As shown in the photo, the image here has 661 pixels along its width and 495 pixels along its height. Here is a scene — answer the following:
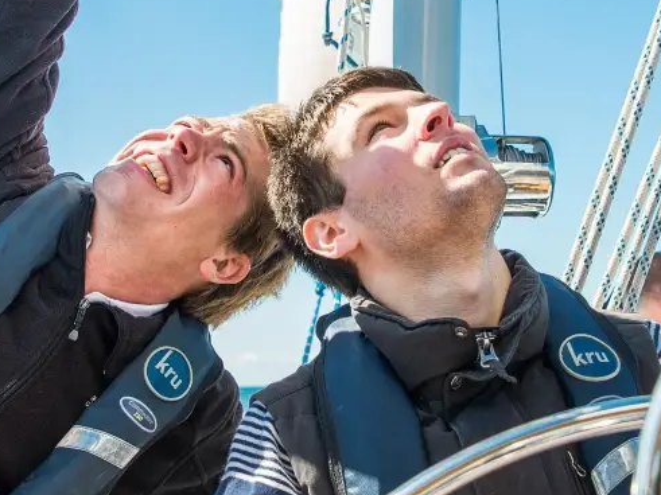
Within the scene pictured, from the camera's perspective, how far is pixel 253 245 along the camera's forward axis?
90.7 inches

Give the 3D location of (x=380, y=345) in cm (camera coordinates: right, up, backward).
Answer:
(7, -14, -154)

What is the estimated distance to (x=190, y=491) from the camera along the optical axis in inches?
86.5

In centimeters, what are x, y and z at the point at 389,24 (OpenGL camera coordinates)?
(13, 47, -220)

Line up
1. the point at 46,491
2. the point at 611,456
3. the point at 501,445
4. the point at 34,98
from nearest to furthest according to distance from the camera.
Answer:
the point at 501,445 → the point at 611,456 → the point at 46,491 → the point at 34,98

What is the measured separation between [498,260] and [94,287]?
0.84m

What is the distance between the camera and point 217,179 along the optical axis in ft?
7.15

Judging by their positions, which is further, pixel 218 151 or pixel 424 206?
pixel 218 151

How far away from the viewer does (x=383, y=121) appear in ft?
5.95

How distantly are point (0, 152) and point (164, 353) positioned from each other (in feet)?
1.82

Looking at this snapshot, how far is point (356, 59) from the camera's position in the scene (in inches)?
106

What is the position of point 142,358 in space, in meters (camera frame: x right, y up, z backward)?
(-0.37, -0.22, -2.03)

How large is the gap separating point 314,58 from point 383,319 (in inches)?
65.7

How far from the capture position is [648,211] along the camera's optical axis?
258cm

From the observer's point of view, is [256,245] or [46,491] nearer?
[46,491]

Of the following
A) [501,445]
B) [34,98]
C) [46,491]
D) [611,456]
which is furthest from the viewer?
[34,98]

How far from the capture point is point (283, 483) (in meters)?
1.47

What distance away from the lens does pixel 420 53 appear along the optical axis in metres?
2.17

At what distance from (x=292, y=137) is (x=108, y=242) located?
44 cm

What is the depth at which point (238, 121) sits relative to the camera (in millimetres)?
2305

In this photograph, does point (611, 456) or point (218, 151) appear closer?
point (611, 456)

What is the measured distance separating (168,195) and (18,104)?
376 mm

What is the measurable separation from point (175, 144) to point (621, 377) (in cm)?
107
